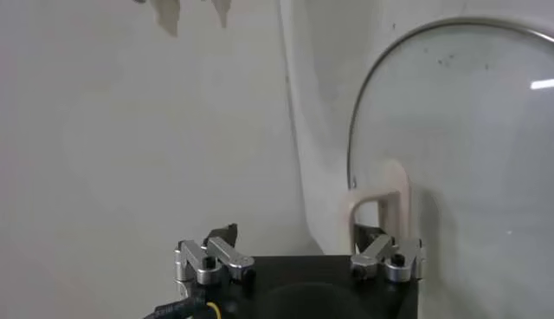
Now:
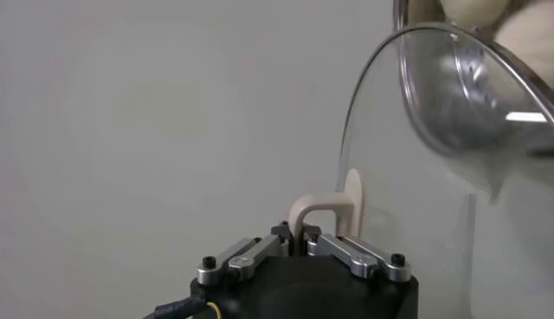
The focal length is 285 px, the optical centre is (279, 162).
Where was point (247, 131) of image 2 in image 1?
[56, 74]
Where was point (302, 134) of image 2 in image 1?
[118, 73]
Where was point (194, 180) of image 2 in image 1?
[0, 134]
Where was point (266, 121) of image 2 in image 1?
[76, 62]
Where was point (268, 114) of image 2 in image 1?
[77, 55]
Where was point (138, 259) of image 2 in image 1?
out of view
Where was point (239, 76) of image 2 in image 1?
[35, 14]
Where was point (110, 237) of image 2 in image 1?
out of view
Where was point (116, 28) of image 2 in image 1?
out of view
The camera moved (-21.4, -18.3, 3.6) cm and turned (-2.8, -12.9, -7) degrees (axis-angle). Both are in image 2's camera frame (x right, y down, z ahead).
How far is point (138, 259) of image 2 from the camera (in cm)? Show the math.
In image 1: out of view, so can't triangulate
Depth by eye ≈ 67.3 cm
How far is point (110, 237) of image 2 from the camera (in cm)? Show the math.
In image 1: out of view, so can't triangulate
Depth by eye ≈ 66.6 cm
